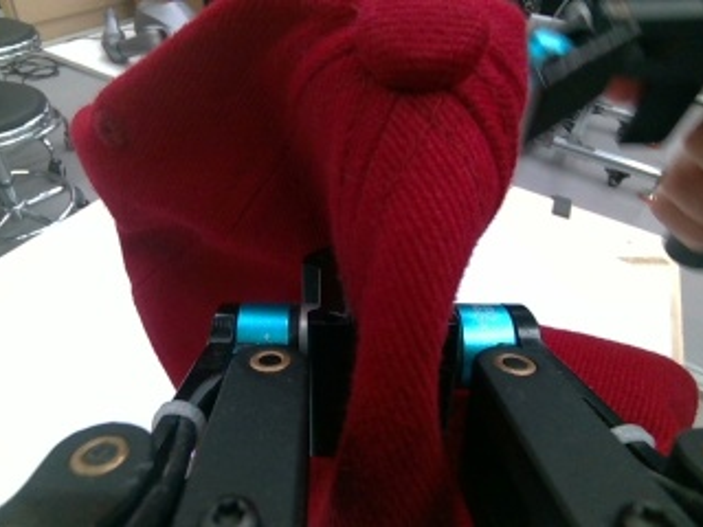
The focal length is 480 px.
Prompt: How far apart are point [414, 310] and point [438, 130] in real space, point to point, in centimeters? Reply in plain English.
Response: Straight-line distance, point [414, 310] to point [438, 130]: 2.4 centimeters.

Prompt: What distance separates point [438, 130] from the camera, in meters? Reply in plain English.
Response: The camera sees point [438, 130] at a depth of 0.062 meters.

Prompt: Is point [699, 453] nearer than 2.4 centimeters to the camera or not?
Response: No.

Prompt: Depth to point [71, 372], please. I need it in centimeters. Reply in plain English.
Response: Relative to the camera, point [71, 372] sits at a depth of 33.4 centimeters.

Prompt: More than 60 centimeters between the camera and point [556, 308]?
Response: No.

